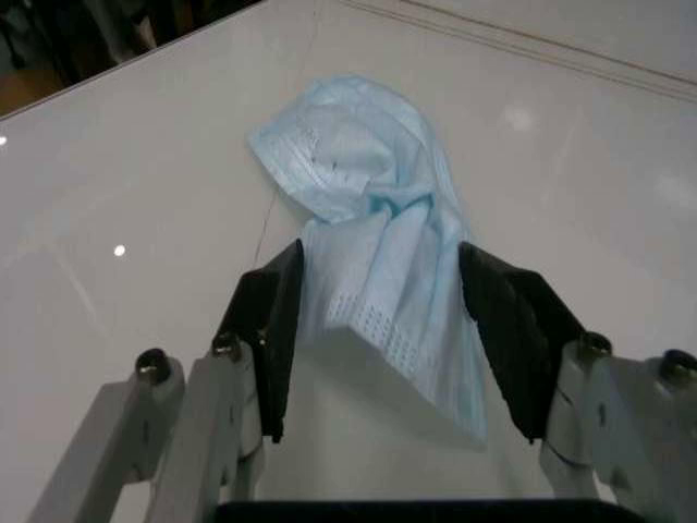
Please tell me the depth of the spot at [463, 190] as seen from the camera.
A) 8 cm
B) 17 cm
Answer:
B
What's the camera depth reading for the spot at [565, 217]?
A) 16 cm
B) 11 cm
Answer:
A
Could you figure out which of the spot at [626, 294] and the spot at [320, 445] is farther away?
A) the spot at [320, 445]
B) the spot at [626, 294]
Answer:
B
